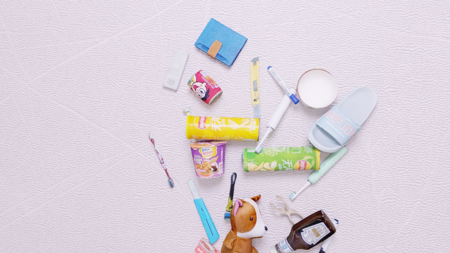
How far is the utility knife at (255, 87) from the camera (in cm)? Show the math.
Edges: (254, 58), (255, 118)
Real size parallel to the image plane: about 18.3 cm
Size in pixels = sqrt((255 - 254)^2 + (118 - 58)^2) = 60 px
Focal length: about 320 px
Distance from the camera = focal length * real size / size in pixels = 320 * 18.3 / 60 = 97.6 cm
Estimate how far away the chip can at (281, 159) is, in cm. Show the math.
Edges: (241, 160), (320, 157)
Real size parallel to the image plane: about 22.7 cm
Size in pixels = sqrt((320 - 241)^2 + (160 - 157)^2) = 79 px
Distance from the camera = focal length * real size / size in pixels = 320 * 22.7 / 79 = 91.9 cm
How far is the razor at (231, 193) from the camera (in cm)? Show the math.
Edges: (235, 172), (226, 219)
Real size parallel to the image plane: about 14.5 cm
Size in pixels = sqrt((235 - 226)^2 + (219 - 172)^2) = 48 px
Distance from the camera = focal length * real size / size in pixels = 320 * 14.5 / 48 = 96.7 cm
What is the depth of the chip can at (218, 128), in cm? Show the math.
Edges: (186, 127), (259, 129)
Real size parallel to the image plane: about 21.5 cm
Size in pixels = sqrt((259 - 186)^2 + (129 - 127)^2) = 73 px
Distance from the camera = focal length * real size / size in pixels = 320 * 21.5 / 73 = 94.2 cm
